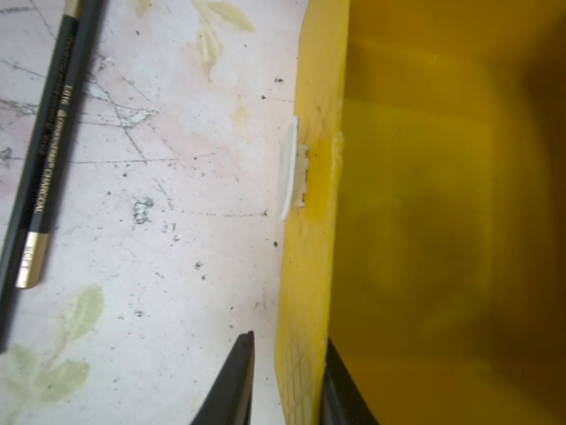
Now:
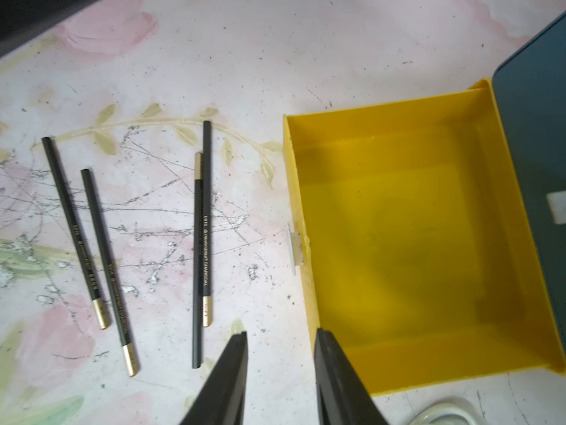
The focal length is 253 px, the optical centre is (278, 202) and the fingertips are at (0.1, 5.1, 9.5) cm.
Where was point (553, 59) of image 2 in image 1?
out of view
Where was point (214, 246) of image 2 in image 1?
[79, 149]
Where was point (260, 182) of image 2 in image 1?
[191, 63]
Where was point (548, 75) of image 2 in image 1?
out of view
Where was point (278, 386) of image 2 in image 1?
[145, 411]
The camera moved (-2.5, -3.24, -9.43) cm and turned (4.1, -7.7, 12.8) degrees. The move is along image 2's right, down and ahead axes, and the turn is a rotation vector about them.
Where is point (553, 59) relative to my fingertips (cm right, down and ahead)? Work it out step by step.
In image 1: out of view, so can't triangulate
Estimated depth ≈ 14.1 cm
Right of the camera ≈ 15.4 cm
Down from the camera ≈ -7.5 cm
From the fingertips = (right, down, depth) − fingertips = (15.4, -7.5, 14.1) − (0.1, 5.1, 9.5) = (15.3, -12.6, 4.6) cm
Would closing now pinch that exact spot? no
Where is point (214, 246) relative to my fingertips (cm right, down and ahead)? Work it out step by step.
In image 1: (79, 149)
Lens distortion: small
With the camera's turn undone = (79, 149) rotated by (-4.1, 7.7, -12.8) degrees = (126, 209)
Shift in x = 126 − 214 = -88 px
Pixels from centre = 126 − 278 = -152 px
Depth = (focal length × move right − pixels from centre × move ahead) ÷ shift = (253 × (-2.5) − (-152) × (-9.43)) ÷ (-88) = (-632.5 − 1433.36) ÷ (-88) = -2065.86 ÷ (-88) = 23.5 cm
Right of the camera ≈ -5.9 cm
Down from the camera ≈ 3.8 cm
From the fingertips = (right, down, depth) − fingertips = (-5.9, 3.8, 23.5) − (0.1, 5.1, 9.5) = (-6.0, -1.3, 14.0) cm
Would closing now pinch that exact spot? no
